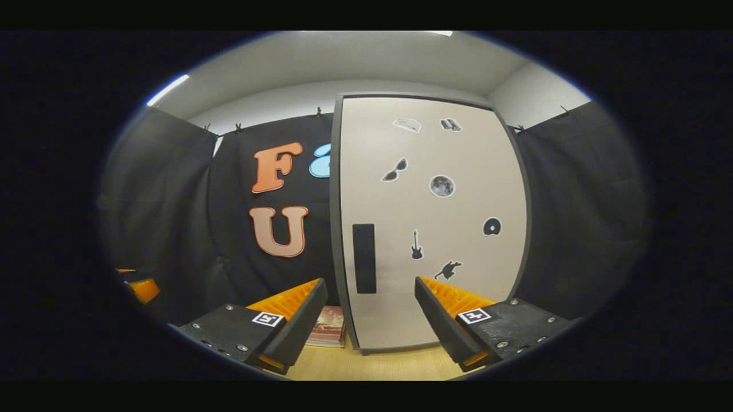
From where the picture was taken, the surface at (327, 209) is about 0.798 metres away.
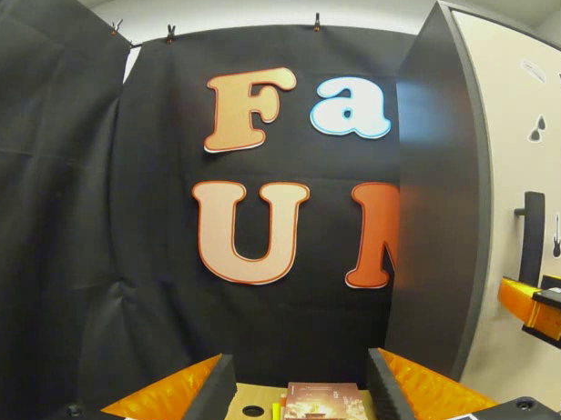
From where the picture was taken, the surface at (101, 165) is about 0.743 metres away.
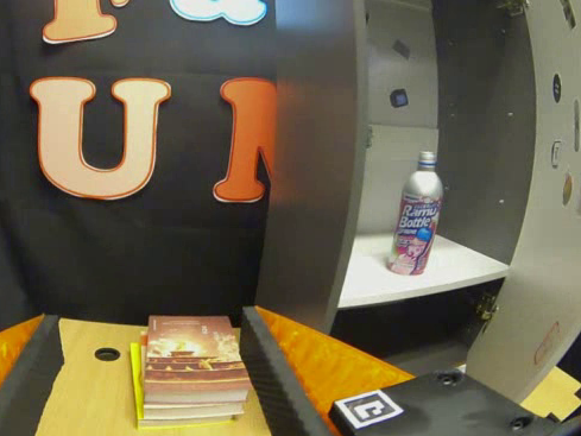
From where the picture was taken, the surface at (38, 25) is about 0.631 metres away.
